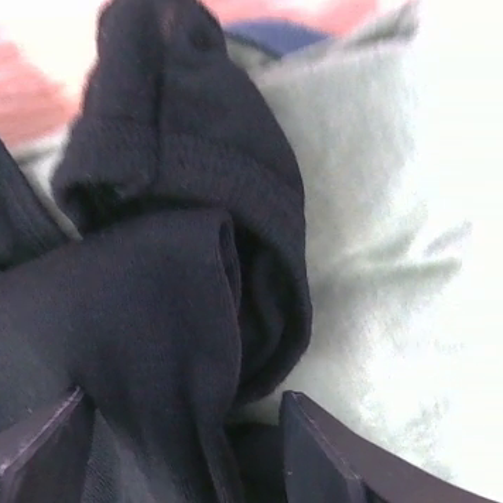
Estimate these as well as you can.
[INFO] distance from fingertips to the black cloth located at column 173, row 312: 1 inch
